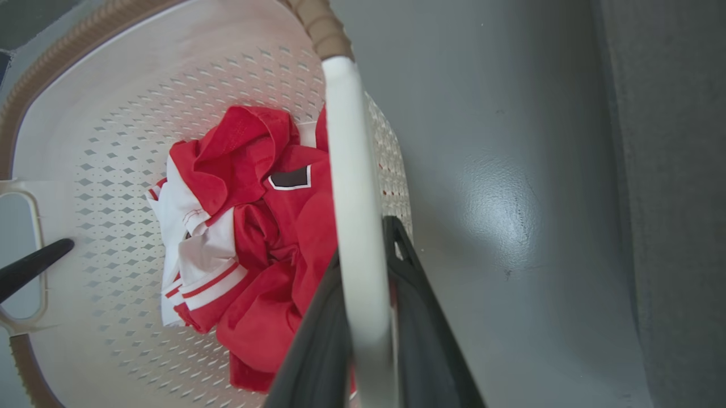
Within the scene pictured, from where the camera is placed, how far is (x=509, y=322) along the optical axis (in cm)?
19.6

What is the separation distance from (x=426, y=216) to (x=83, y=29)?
0.718ft

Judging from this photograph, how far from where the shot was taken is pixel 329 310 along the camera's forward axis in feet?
0.221

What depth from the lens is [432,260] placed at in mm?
212

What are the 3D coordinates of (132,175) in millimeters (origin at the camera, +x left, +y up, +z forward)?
(205, 25, 241)

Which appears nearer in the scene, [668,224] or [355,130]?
[355,130]

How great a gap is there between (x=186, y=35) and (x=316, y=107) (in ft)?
0.293

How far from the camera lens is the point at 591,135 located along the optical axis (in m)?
0.173

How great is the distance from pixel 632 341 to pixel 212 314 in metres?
0.276

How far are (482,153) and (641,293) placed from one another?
12.9 cm

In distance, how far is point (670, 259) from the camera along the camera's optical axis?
6.26 inches

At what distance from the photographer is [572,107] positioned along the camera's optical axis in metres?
0.176

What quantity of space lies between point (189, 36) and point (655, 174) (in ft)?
0.882

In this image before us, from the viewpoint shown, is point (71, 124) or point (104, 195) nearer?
point (71, 124)

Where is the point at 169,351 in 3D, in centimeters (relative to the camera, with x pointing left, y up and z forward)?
(16.1, -12.2, 22.7)

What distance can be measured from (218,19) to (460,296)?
222 mm

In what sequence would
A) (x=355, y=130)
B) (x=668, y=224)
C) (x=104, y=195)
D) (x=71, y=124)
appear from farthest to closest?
(x=104, y=195), (x=71, y=124), (x=668, y=224), (x=355, y=130)

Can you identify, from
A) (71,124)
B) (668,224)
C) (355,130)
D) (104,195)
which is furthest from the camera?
(104,195)

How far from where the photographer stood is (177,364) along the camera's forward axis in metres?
0.219

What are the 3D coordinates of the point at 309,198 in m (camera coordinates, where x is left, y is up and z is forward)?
(0.041, 0.005, 0.210)

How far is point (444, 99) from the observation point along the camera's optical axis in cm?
20.4

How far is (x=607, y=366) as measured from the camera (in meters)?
0.174

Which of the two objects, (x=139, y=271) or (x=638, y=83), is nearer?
(x=638, y=83)
